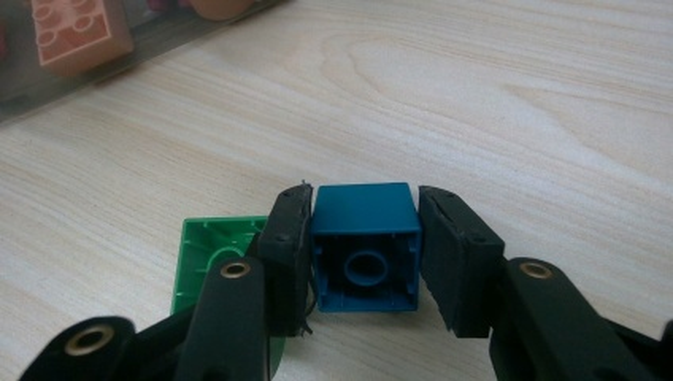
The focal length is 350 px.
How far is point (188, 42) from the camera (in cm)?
17.2
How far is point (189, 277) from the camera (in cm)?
10.1
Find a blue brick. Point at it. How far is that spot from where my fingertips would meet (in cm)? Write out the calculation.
Where the fingertips would meet: at (363, 210), depth ≈ 11.2 cm
Blue brick: at (365, 238), depth ≈ 9.0 cm
Forward = object depth - fingertip depth = 9.0 - 11.2 = -2.2 cm
Right of the fingertips ≈ -0.1 cm
Down from the fingertips ≈ 0.6 cm
Straight-line distance = √(forward² + right² + down²) = √((-2.2)² + (-0.1)² + 0.6²) = 2.3 cm
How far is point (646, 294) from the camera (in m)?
0.110
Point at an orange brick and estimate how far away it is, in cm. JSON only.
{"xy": [78, 37], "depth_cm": 14.7}
